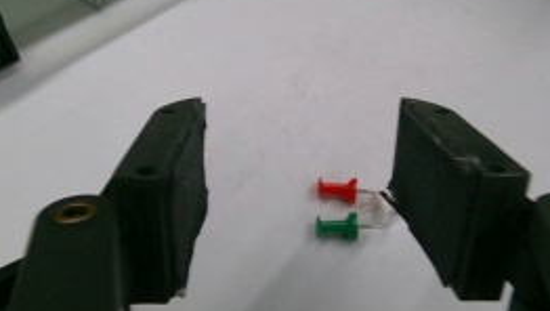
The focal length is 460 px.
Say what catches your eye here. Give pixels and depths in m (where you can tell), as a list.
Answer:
- green pin (339, 227): 0.150 m
- red pin (339, 188): 0.159 m
- clear white pin (378, 213)

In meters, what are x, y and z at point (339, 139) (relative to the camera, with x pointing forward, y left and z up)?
(0.177, -0.025, 0.006)

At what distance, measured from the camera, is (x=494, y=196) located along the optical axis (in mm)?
75

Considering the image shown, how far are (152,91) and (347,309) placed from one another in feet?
0.363

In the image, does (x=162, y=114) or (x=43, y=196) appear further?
(x=43, y=196)

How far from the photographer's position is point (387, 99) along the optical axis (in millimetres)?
193

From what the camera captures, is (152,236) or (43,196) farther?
(43,196)

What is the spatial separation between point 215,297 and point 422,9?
0.181m

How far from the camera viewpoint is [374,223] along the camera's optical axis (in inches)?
6.14

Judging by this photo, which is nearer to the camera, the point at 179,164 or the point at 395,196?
the point at 179,164

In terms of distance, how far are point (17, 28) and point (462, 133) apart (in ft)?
0.573

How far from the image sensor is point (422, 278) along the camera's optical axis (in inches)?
5.75

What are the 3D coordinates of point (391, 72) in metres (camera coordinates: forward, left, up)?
(0.203, -0.052, 0.037)

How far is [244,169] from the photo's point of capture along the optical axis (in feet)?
0.539

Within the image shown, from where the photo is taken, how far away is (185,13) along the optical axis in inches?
8.46

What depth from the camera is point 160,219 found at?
0.249 ft

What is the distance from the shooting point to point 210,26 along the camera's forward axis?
8.31 inches
